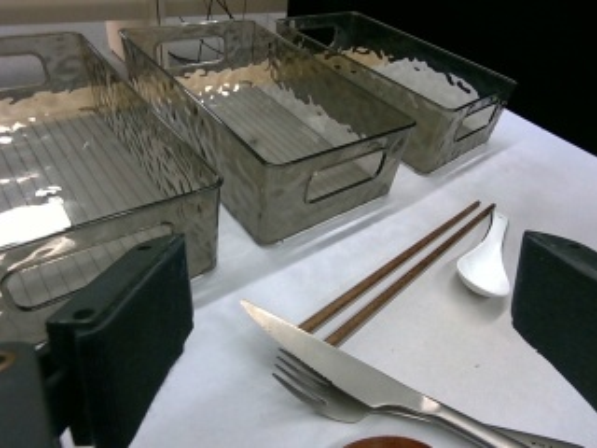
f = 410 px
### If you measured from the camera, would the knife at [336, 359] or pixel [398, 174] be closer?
The knife at [336, 359]

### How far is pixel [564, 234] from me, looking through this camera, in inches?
14.9 inches

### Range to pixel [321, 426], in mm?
220 millimeters

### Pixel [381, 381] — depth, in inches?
9.1 inches

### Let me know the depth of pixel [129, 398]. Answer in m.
0.069 meters

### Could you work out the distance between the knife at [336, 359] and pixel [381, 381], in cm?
2.9 centimeters

